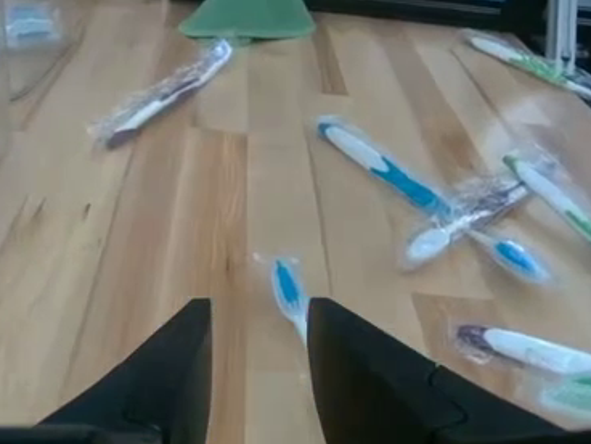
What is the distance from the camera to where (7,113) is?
0.35 meters

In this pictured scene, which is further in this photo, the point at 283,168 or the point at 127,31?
the point at 127,31

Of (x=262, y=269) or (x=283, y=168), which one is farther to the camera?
(x=283, y=168)

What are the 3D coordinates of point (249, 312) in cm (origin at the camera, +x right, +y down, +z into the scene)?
(-2.3, 4.5, 25.6)

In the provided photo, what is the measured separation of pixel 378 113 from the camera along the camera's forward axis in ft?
1.46

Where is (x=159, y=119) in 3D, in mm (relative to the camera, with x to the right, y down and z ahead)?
(-102, -76, 379)

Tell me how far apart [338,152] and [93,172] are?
0.567 feet

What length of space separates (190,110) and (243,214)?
0.416ft

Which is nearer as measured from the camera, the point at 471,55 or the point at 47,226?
the point at 47,226

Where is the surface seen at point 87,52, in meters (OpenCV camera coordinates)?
(-0.187, -0.153, 0.448)

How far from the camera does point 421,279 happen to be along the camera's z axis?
29.8 centimetres

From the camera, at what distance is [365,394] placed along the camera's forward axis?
0.08 m

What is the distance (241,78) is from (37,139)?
0.620 ft

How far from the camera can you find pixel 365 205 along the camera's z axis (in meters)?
0.34

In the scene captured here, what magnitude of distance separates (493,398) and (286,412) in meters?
0.16

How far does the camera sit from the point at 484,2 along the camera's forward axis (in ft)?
2.20

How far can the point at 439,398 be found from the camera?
0.222 ft

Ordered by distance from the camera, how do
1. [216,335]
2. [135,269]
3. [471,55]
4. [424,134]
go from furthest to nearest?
[471,55]
[424,134]
[135,269]
[216,335]

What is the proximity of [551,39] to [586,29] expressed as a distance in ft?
0.35

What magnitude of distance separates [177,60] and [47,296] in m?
0.29

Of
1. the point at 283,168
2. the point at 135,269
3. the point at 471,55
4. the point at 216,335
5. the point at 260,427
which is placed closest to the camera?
the point at 260,427

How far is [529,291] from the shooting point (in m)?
0.31

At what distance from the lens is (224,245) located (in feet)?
0.95
